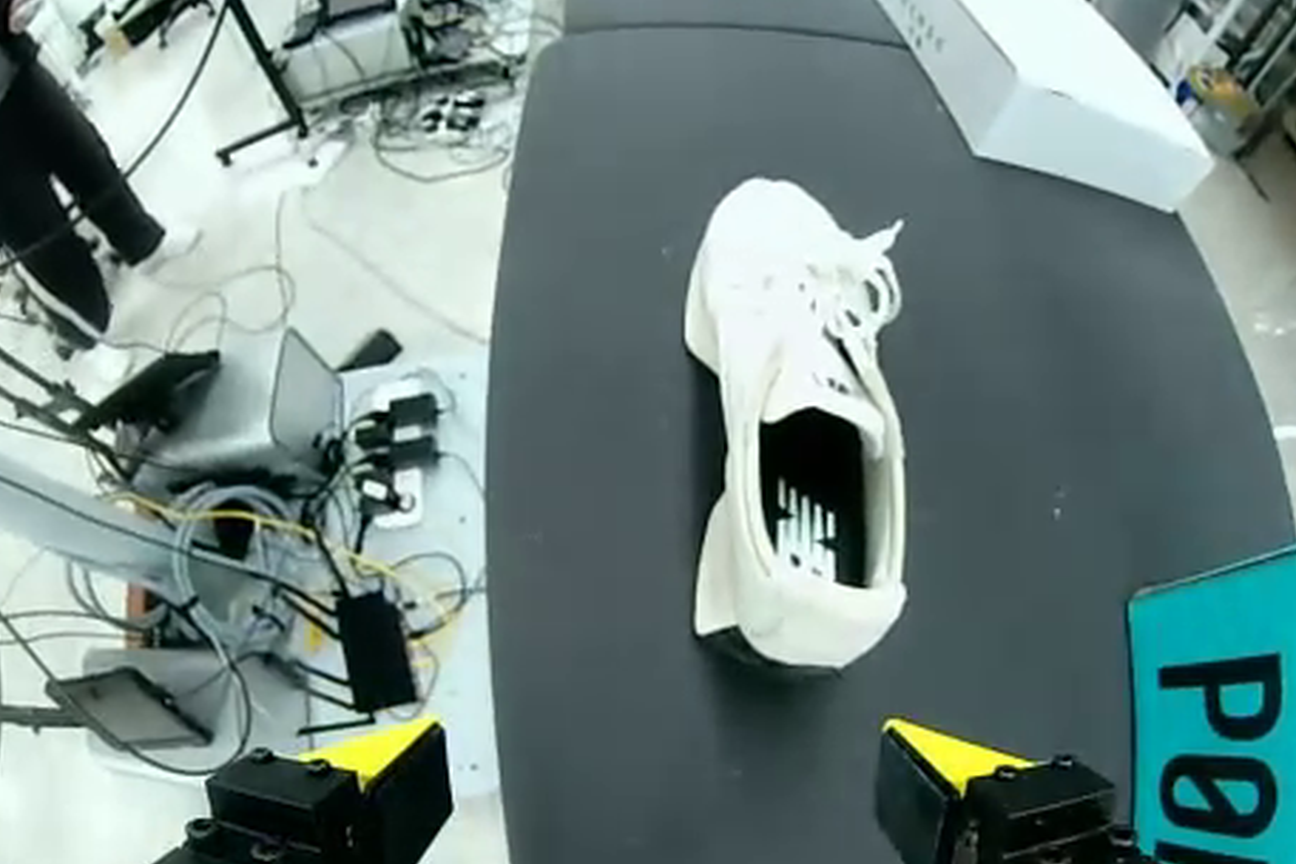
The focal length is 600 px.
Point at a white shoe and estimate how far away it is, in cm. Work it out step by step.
Location: (791, 297)
Opposite edges: (725, 424), (898, 421)
Size in the image = sqrt((898 - 725)**2 + (424 - 421)**2) = 173 px
Real size ~ 7.4 cm
Depth = focal length * real size / size in the image = 600 * 7.4 / 173 = 25.7 cm
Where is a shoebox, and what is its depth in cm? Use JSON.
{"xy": [1044, 89], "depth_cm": 32.2}
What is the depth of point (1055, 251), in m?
0.39
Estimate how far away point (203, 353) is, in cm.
75.5
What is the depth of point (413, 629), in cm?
93.6
